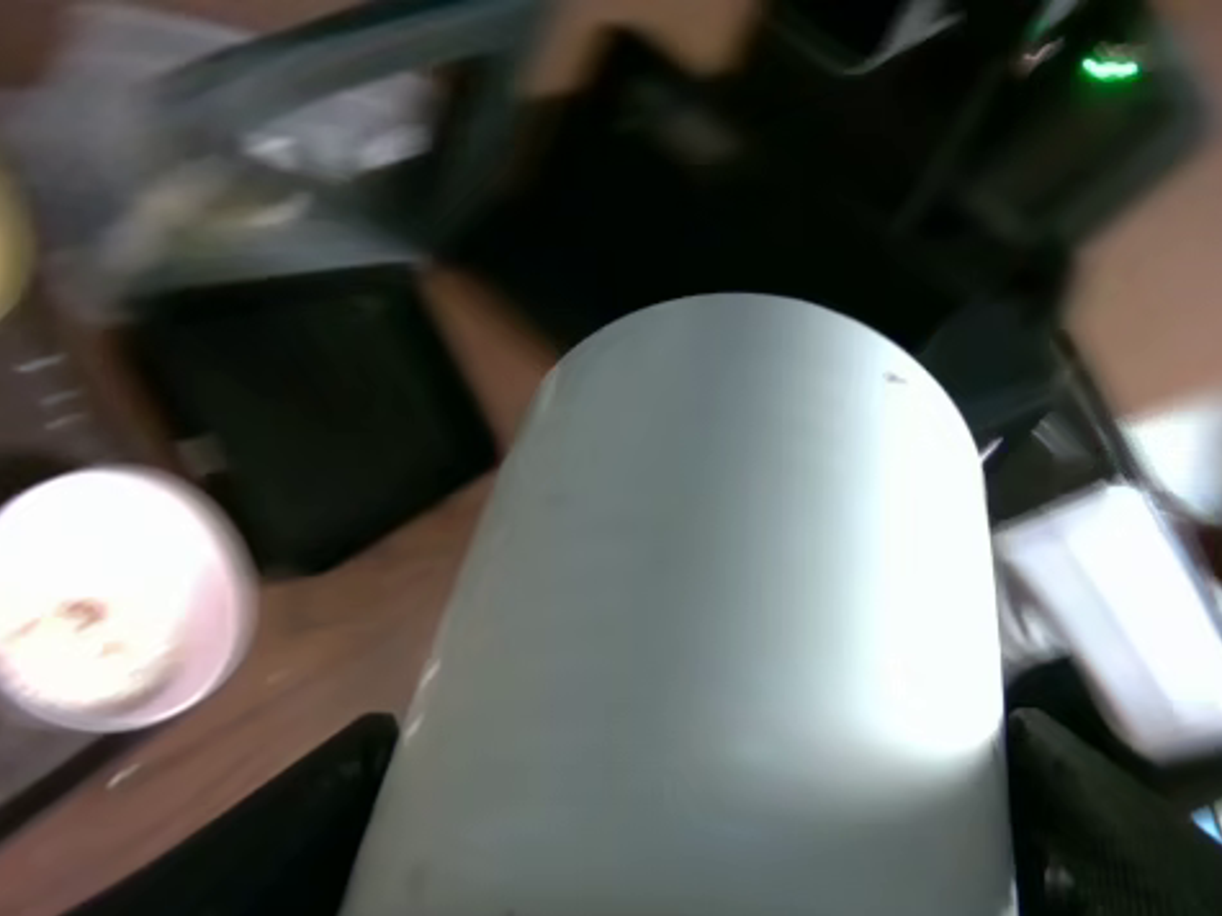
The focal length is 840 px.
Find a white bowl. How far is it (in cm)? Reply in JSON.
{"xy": [109, 539], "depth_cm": 41.5}
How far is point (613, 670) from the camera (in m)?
0.075
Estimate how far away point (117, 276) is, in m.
0.483
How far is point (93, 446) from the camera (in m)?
0.442
